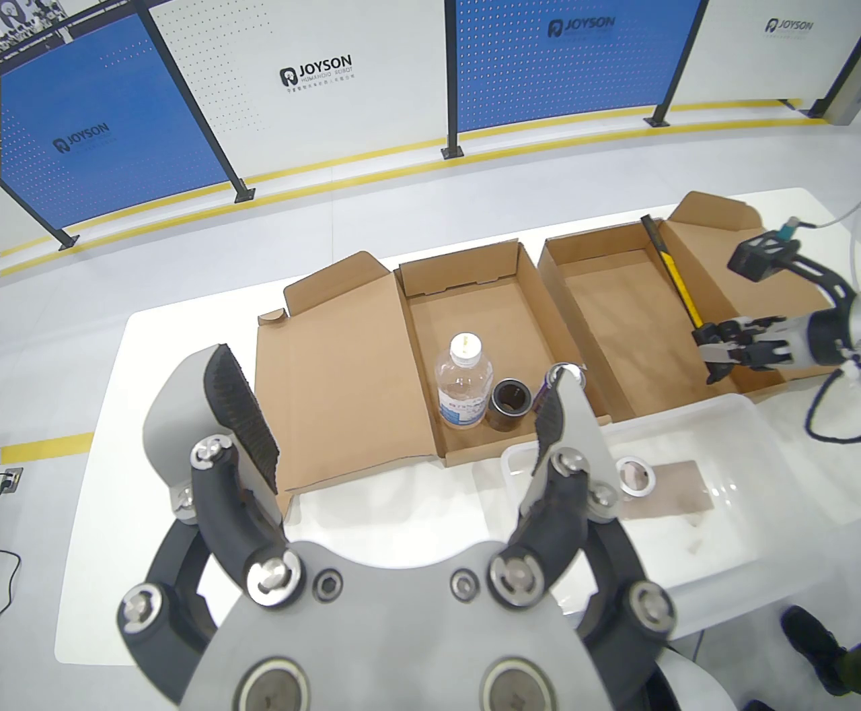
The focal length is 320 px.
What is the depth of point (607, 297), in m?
0.536
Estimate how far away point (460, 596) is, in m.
0.061
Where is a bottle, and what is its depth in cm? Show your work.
Pixel: (465, 371)
Endpoints: (437, 384), (493, 377)
Size in the image = sqrt((493 - 437)^2 + (384 - 377)^2) = 56 px
Physical size ≈ 6.2 cm
Distance = focal length * physical size / size in the image = 320 * 6.2 / 56 = 35.4 cm
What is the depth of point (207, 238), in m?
2.050
